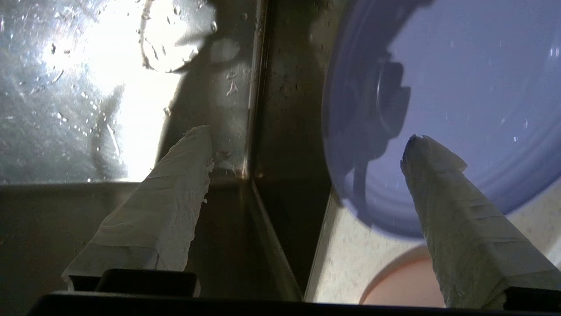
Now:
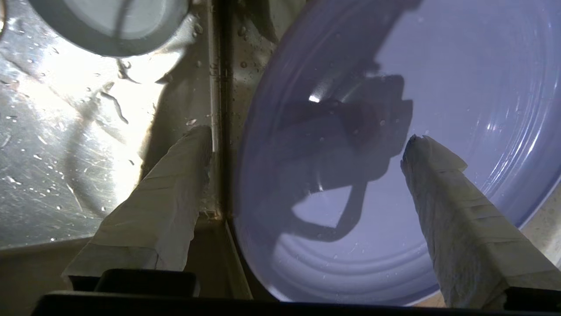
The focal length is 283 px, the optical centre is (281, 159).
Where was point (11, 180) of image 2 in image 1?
[58, 115]
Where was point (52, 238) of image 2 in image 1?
[89, 179]
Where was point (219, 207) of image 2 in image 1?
[247, 166]
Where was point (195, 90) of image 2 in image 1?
[239, 44]
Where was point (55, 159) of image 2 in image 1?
[100, 99]
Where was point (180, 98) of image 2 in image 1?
[224, 50]
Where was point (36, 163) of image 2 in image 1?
[82, 100]
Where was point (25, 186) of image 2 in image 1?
[69, 123]
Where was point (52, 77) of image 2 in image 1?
[106, 15]
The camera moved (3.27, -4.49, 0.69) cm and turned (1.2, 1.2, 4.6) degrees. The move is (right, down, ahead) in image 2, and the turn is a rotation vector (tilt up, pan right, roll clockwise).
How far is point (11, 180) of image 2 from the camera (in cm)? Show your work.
Match in image 1: (58, 115)
Lens distortion: small
Corrected for the turn = (58, 115) rotated by (-1.2, -1.2, -4.6) degrees = (46, 139)
Disparity in y = 139 - 180 = -41 px
Pixels from centre = 139 - 159 = -20 px
Depth = (focal length * move down - pixels from centre * move ahead) / disparity = (283 * (-4.49) - (-20) * 0.69) / (-41) = (-1270.67 - (-13.8)) / (-41) = -1256.87 / (-41) = 30.7 cm
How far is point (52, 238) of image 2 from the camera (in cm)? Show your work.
Match in image 1: (89, 179)
Lens distortion: small
Corrected for the turn = (89, 179) rotated by (-1.2, -1.2, -4.6) degrees = (82, 201)
Disparity in y = 201 - 238 = -37 px
Pixels from centre = 201 - 159 = 42 px
Depth = (focal length * move down - pixels from centre * move ahead) / disparity = (283 * (-4.49) - 42 * 0.69) / (-37) = (-1270.67 - 28.98) / (-37) = -1299.65 / (-37) = 35.1 cm
